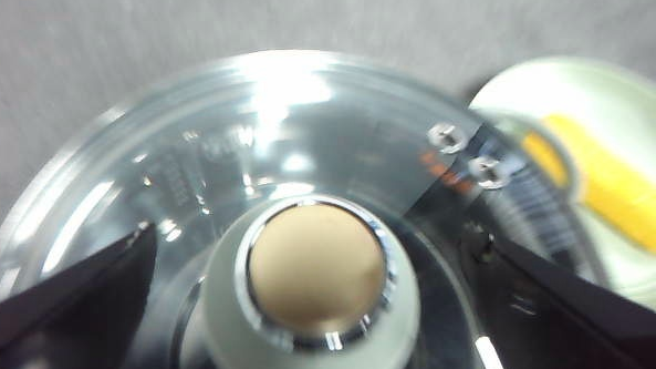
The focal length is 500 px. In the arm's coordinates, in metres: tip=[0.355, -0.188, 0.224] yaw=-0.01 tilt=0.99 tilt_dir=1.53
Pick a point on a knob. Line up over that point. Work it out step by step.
Knob: at (316, 272)
Spot straight below the gripper: (308, 256)
Gap right in the picture ~ 0.002 m
Gap up in the picture ~ -0.005 m
Picture right, in the arm's axes = (cos(yaw), sin(yaw)) = (cos(-0.01), sin(-0.01)) = (1.000, -0.010)
Picture up, in the arm's axes = (-sin(yaw), cos(yaw)) = (0.010, 1.000)
Move = gap right * picture right + gap up * picture up = 0.002 * (1.000, -0.010) + (-0.005) * (0.010, 1.000) = (0.002, -0.005) m
Target = tip + move = (0.355, -0.188) + (0.002, -0.005) = (0.357, -0.193) m
Length of the move = sqrt(0.002**2 + (-0.005)**2) = 0.005 m
Lined up before the move (within 0.02 m)? 0.005 < 0.02, so yes
